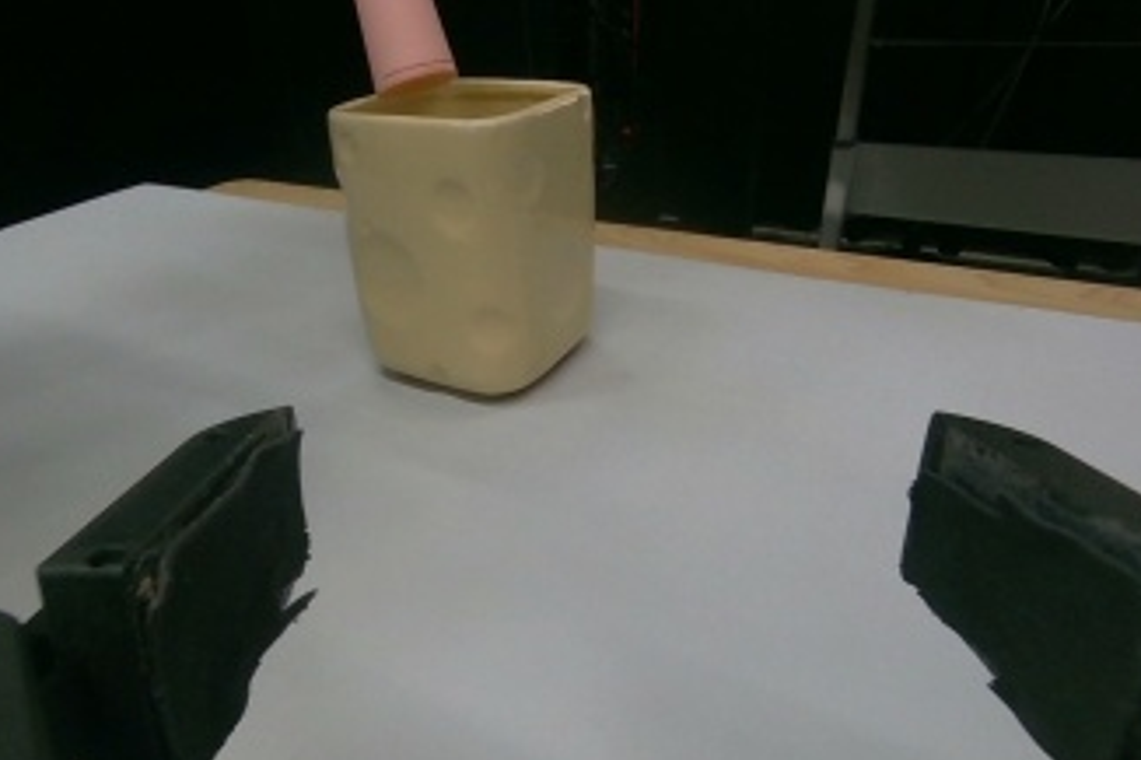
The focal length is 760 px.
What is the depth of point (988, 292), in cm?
41.3
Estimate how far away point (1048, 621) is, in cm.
7.5
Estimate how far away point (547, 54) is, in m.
1.758
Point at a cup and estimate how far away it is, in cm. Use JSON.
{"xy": [463, 169], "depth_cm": 25.7}
